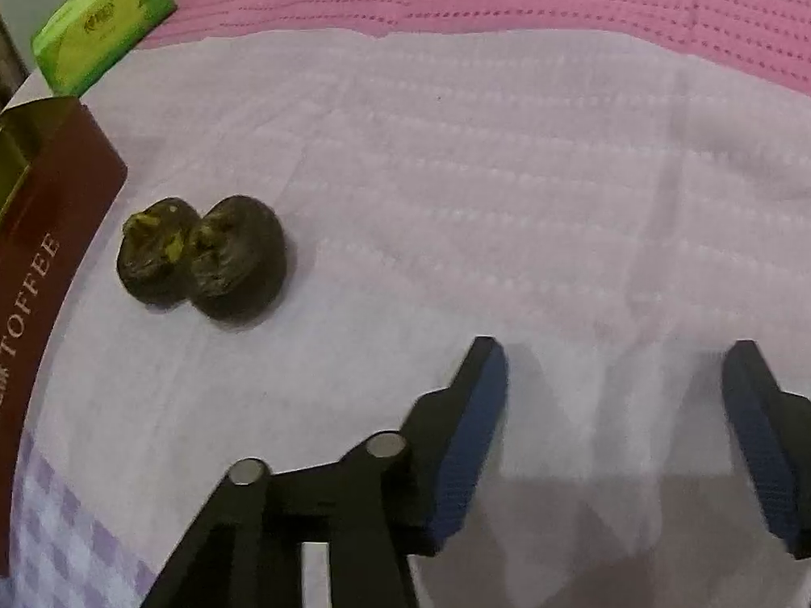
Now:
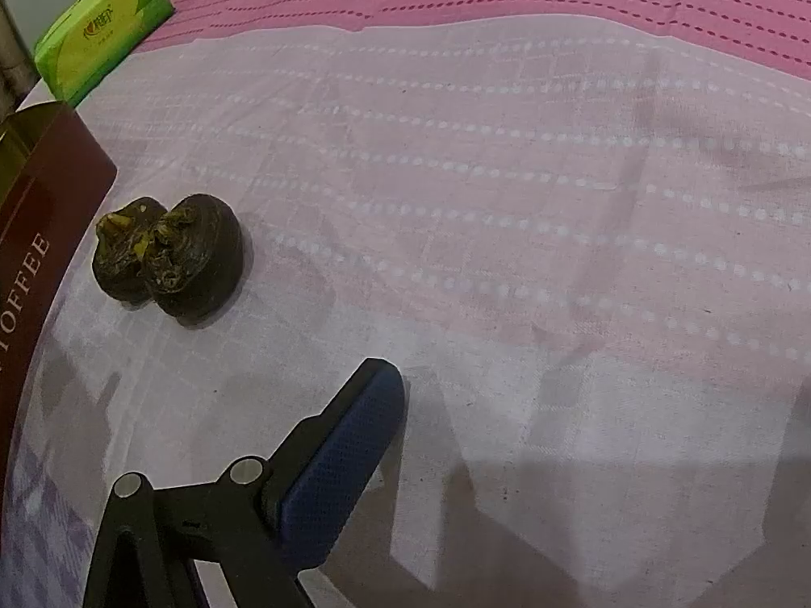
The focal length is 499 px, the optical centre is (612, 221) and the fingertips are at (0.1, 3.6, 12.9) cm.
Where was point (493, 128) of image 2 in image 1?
[533, 137]
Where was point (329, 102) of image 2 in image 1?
[362, 107]
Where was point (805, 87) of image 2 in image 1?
out of view
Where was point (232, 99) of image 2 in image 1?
[255, 100]
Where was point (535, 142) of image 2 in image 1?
[576, 151]
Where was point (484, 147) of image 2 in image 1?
[527, 154]
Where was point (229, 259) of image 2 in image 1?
[274, 262]
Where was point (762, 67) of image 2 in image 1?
[776, 85]
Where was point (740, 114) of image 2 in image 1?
[761, 129]
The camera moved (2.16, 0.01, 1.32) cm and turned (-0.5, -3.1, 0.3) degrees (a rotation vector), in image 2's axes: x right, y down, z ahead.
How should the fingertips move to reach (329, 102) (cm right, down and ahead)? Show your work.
In image 1: (362, 107)
Lens distortion: too large to triangulate
Depth by eye ≈ 17.4 cm
Right of the camera ≈ -11.4 cm
Down from the camera ≈ -4.8 cm
From the fingertips = (right, down, depth) - fingertips = (-11.4, -4.8, 17.4) - (0.1, 3.6, 12.9) = (-11.5, -8.4, 4.5) cm
Would the fingertips close on that exact spot? no
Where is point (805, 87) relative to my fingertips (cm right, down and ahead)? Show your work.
In image 1: out of view, so can't triangulate
Depth by eye ≈ 17.6 cm
Right of the camera ≈ 7.4 cm
Down from the camera ≈ -5.1 cm
From the fingertips = (right, down, depth) - fingertips = (7.4, -5.1, 17.6) - (0.1, 3.6, 12.9) = (7.3, -8.7, 4.7) cm
Would the fingertips close on that exact spot? no
